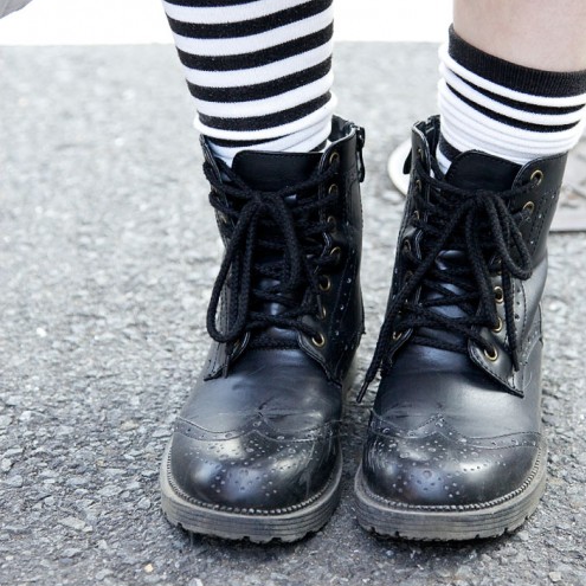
### what depth is the black leather boot at 274,346 at
Report lengths in inches. Number only.
37.5

### Estimate the distance that separates the black shoelace at 456,270 and the brogue toe cap at 448,465. Report lengths in inches. Number only.
4.5

### So how far away from us is the black shoelace at 456,270 in this picture, in inches? Number only.
37.6

### Range to the brogue toe cap at 448,465, in inches? Number only.
35.6

